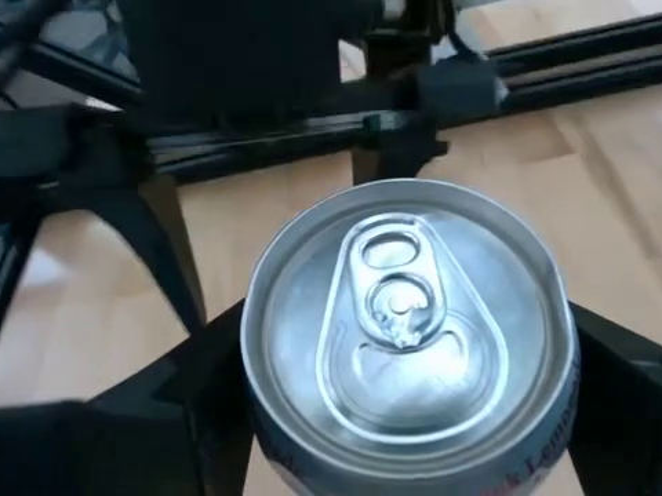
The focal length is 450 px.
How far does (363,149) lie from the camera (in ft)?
0.595

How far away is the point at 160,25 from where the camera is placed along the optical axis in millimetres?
102

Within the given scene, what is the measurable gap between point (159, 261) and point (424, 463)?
0.132 metres

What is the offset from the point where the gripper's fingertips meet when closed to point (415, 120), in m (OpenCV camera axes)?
(0.014, -0.066, 0.056)

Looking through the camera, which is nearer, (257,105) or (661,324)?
(257,105)

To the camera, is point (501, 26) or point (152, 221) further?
point (501, 26)

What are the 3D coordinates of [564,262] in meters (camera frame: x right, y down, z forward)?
(0.157, 0.010, 0.291)

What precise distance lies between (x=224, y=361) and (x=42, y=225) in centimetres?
43.2

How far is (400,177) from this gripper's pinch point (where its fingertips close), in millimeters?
74

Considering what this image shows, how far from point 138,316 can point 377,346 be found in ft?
1.002

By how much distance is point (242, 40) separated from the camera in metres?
0.104

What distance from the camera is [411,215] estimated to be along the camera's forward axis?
0.091 meters

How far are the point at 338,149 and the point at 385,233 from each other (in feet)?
1.058

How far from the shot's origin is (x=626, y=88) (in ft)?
1.225

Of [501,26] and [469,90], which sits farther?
[501,26]

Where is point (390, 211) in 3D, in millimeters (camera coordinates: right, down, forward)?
(13, -8, 94)

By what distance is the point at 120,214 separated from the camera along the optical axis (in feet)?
0.521

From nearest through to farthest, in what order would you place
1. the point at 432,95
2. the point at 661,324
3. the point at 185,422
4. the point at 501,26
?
1. the point at 185,422
2. the point at 432,95
3. the point at 661,324
4. the point at 501,26

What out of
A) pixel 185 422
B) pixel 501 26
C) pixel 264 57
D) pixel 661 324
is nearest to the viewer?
pixel 185 422

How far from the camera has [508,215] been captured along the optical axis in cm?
8.8

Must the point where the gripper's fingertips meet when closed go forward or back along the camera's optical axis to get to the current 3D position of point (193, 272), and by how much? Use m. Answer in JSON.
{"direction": "forward", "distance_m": 0.079}

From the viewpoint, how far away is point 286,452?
0.074 m

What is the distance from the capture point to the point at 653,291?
26.7 cm

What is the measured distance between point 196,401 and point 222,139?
119 millimetres

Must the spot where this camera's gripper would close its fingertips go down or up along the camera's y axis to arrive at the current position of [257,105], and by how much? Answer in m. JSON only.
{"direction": "up", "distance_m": 0.055}

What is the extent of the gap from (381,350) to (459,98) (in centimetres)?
11.2

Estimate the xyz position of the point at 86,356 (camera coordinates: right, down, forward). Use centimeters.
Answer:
(-17.4, 7.8, 33.0)
